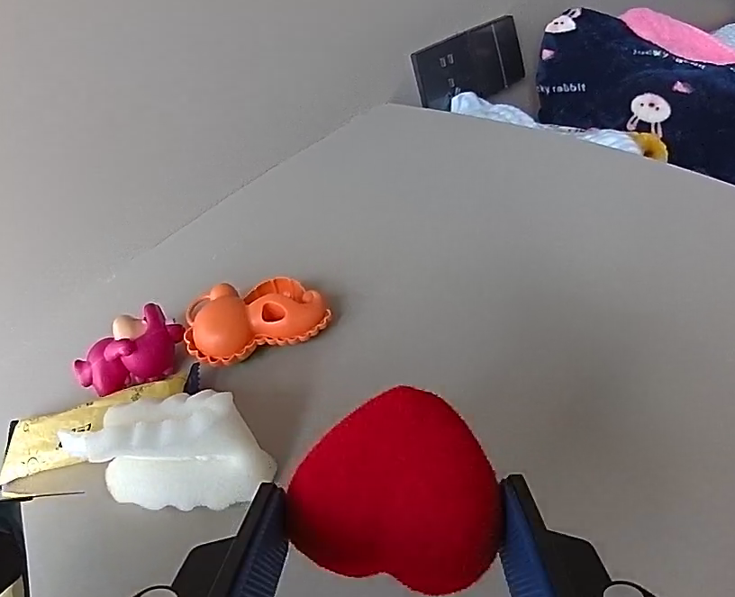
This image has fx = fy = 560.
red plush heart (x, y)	x=393, y=502
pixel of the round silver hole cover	no round silver hole cover visible
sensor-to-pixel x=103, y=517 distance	23 cm
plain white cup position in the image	not found
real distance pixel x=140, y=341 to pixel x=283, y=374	8 cm
